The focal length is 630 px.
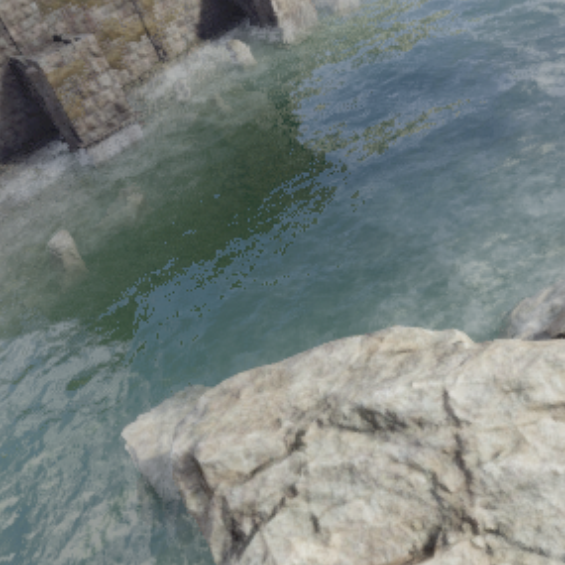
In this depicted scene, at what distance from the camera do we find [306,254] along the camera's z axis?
52.9 ft

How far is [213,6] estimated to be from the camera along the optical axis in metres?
27.0

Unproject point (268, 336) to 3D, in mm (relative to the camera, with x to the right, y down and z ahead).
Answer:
(-236, 1119, 14403)

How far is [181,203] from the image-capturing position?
1960 centimetres

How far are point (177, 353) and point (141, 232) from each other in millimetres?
5364

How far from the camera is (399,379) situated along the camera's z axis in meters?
7.64

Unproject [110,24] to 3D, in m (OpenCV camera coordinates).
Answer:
(-6.57, -10.05, 24.43)

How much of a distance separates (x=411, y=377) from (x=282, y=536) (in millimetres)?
2341

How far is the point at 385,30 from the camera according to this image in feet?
77.6

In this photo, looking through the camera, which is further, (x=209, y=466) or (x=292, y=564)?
(x=209, y=466)

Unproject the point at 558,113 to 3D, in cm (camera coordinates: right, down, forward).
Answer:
(752, -460, 1620)

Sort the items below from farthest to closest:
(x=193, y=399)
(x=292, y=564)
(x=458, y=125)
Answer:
(x=458, y=125) → (x=193, y=399) → (x=292, y=564)

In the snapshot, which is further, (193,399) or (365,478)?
(193,399)

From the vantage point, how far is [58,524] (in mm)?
12852

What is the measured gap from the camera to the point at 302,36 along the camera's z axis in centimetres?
2522

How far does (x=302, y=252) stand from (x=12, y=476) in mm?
7893

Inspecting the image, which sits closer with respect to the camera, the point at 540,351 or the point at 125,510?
the point at 540,351

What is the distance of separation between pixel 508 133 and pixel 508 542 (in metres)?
12.6

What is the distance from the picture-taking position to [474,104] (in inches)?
722

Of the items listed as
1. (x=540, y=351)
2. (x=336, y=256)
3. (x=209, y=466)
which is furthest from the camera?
(x=336, y=256)

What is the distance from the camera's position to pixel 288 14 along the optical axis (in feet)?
82.9

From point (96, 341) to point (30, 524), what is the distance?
445cm

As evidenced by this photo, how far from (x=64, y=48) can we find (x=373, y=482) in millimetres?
18327
